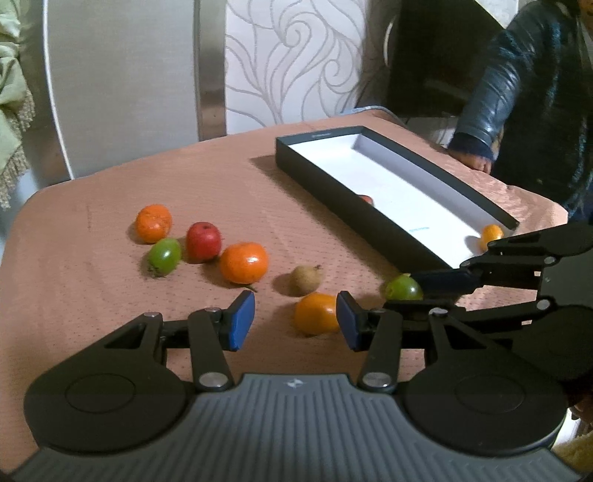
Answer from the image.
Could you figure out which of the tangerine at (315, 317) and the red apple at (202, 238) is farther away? the red apple
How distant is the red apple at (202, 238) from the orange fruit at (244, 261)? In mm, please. 47mm
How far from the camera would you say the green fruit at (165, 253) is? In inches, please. 8in
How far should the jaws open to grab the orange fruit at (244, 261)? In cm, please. 4cm
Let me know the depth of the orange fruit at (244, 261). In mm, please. 208mm
